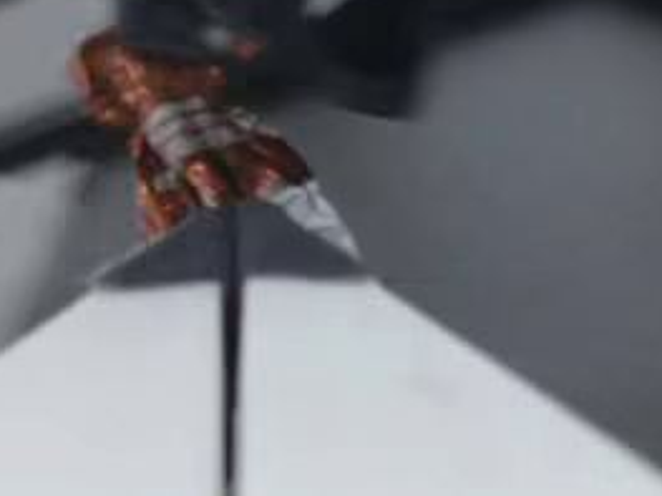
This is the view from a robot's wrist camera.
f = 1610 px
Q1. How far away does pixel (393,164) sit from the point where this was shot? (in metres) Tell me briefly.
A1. About 0.595 metres from the camera.

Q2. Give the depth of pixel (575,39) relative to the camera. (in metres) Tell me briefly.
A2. Depth: 0.600 metres.

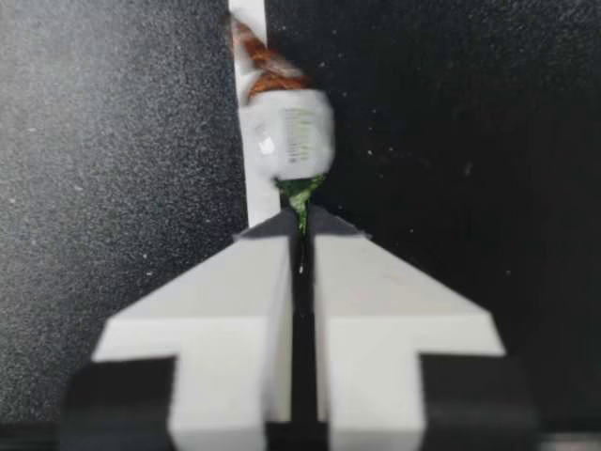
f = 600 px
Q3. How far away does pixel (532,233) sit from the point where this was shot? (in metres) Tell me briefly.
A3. About 0.158 metres from the camera.

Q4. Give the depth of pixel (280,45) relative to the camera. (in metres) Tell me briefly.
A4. Depth: 0.150 metres.

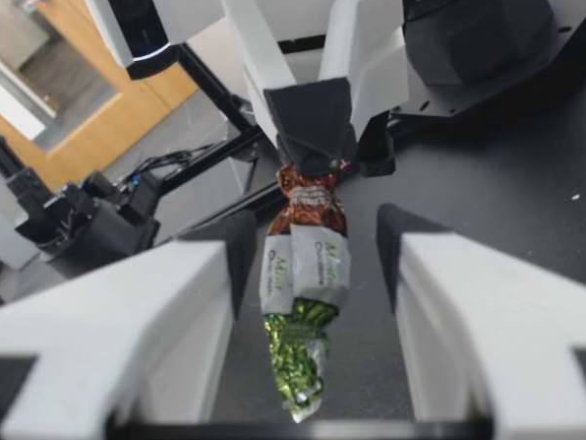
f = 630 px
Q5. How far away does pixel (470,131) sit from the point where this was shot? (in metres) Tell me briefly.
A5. About 0.576 metres from the camera.

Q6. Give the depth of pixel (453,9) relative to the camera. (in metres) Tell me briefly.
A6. Depth: 0.573 metres.

